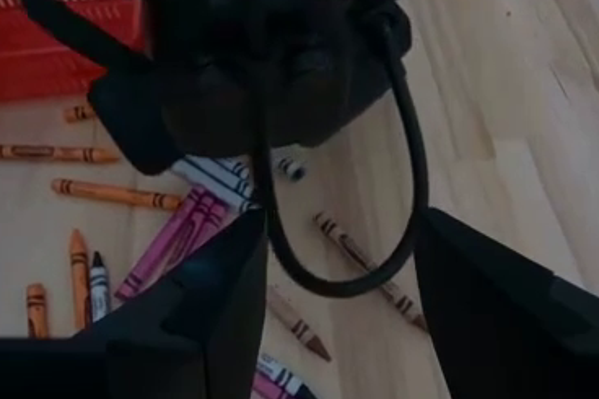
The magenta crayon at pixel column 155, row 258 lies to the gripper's left.
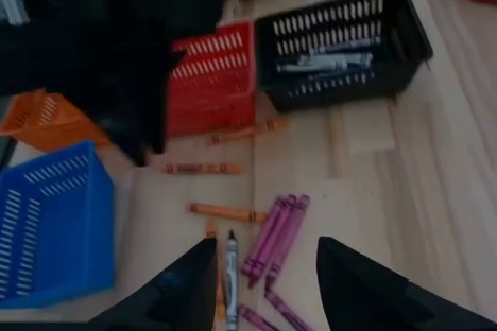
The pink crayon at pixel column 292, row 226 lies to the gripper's right.
